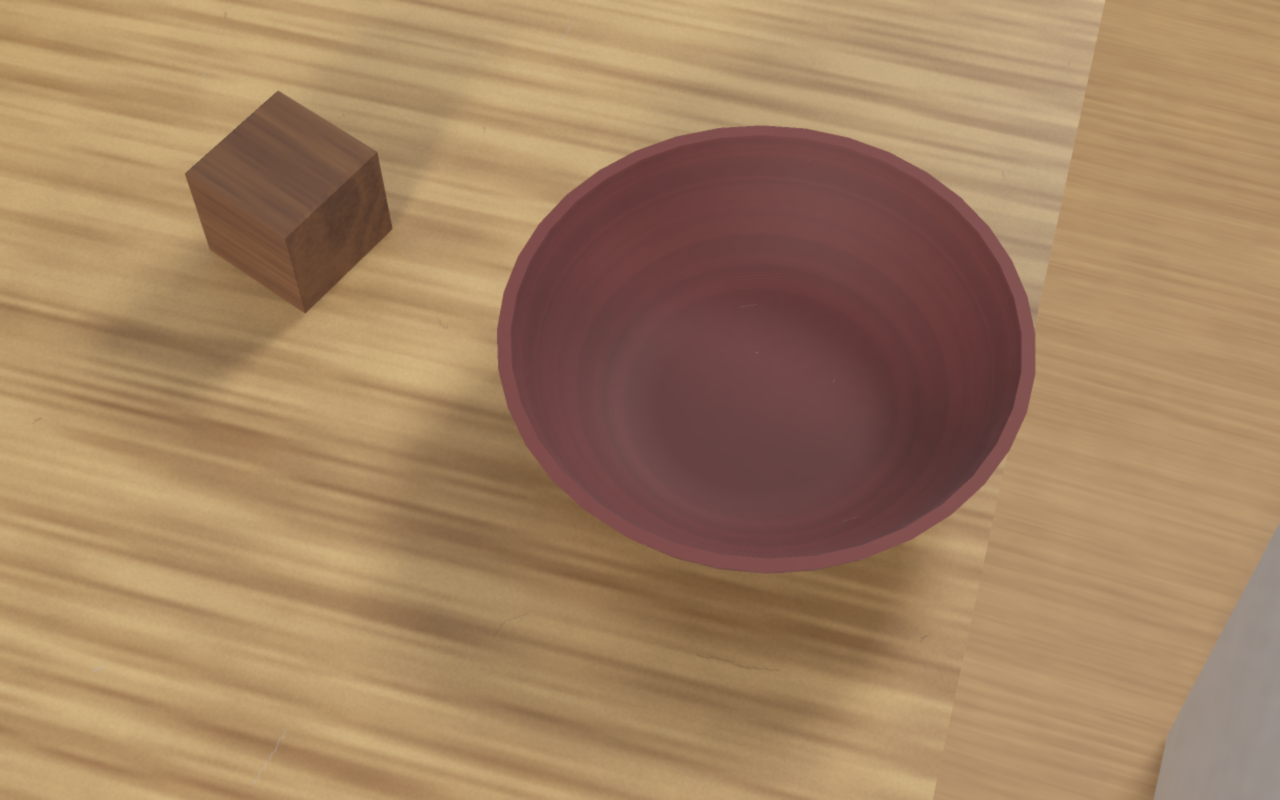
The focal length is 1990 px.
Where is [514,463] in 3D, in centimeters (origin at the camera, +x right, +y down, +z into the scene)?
(-2.9, 1.4, 45.3)

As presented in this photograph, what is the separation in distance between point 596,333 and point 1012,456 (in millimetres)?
947

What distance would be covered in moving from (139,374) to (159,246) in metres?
0.038

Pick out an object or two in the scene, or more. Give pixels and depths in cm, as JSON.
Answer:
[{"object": "bowl", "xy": [766, 348], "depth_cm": 46.4}]

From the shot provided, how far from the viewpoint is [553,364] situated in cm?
44.6

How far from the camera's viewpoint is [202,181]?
0.458m

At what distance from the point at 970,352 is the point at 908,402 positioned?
1.9 centimetres

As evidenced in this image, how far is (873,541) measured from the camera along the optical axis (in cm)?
40.4

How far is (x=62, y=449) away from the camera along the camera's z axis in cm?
45.7

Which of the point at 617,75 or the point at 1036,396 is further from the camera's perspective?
the point at 1036,396

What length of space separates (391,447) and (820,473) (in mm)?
98

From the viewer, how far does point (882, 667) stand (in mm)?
424

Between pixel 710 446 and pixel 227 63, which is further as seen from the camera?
pixel 227 63

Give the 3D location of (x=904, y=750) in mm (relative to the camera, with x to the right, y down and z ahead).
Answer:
(55, 73, 414)

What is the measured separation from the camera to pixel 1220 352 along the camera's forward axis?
1409 millimetres

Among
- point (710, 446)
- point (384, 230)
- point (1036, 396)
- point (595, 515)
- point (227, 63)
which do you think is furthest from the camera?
point (1036, 396)

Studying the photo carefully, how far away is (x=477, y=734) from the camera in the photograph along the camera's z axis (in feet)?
1.369

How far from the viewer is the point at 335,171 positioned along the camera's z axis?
0.459 m
